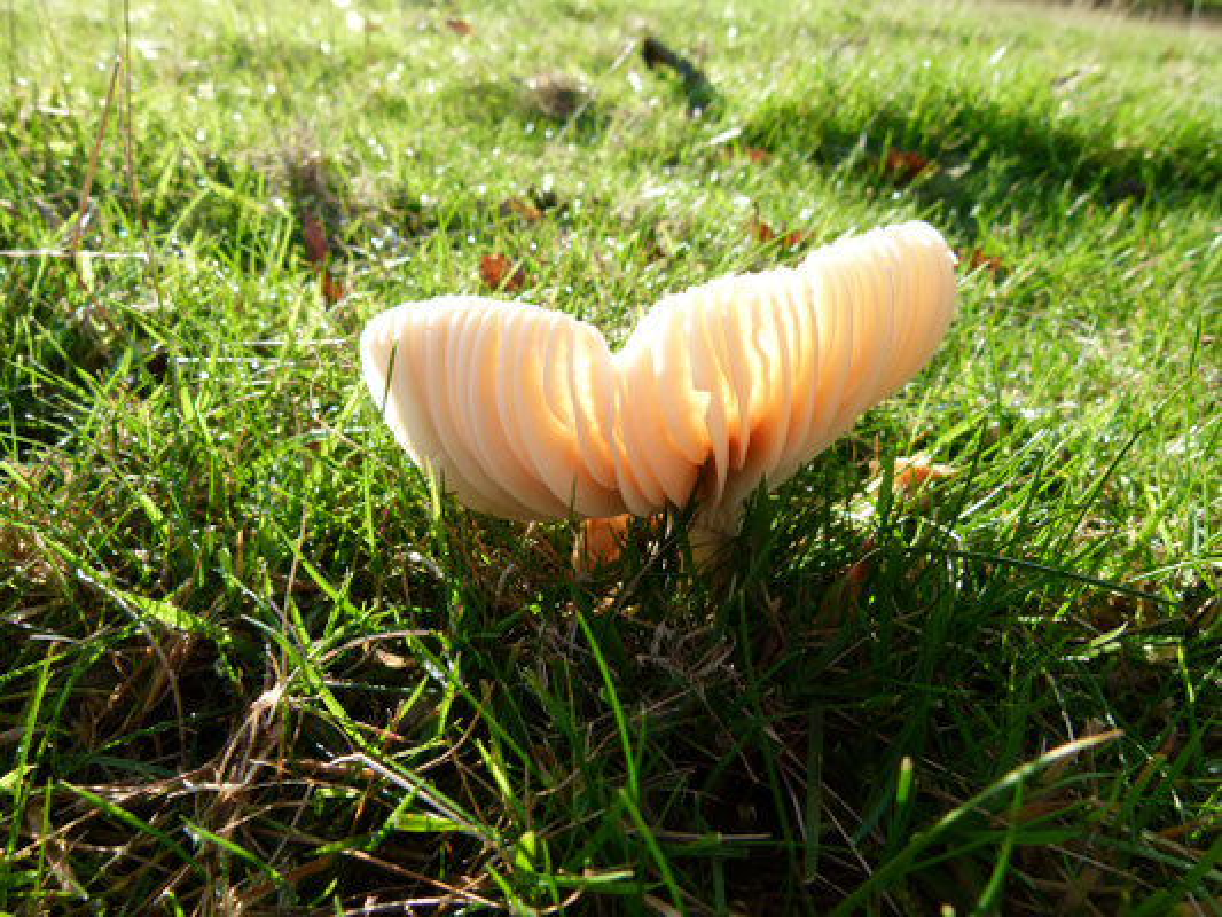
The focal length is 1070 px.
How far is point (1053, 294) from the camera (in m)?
0.281
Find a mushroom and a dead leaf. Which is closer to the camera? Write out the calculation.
Mushroom: pixel (663, 383), depth ~ 14.6 cm
Dead leaf: pixel (909, 473), depth ~ 19.7 cm
Depths: 14.6 < 19.7
Answer: mushroom
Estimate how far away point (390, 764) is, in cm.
14.7
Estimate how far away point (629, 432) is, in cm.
14.9
